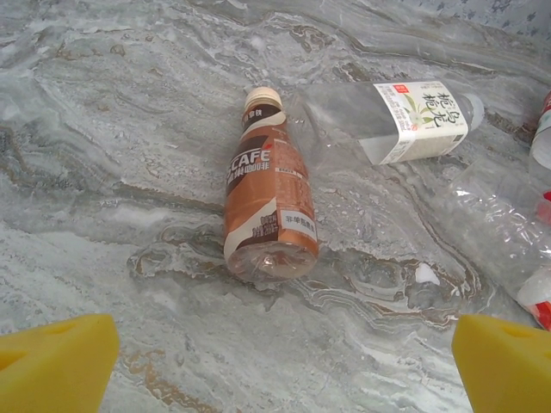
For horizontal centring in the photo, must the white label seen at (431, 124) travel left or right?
left

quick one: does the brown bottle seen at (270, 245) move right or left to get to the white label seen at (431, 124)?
right

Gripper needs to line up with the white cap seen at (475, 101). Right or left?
right

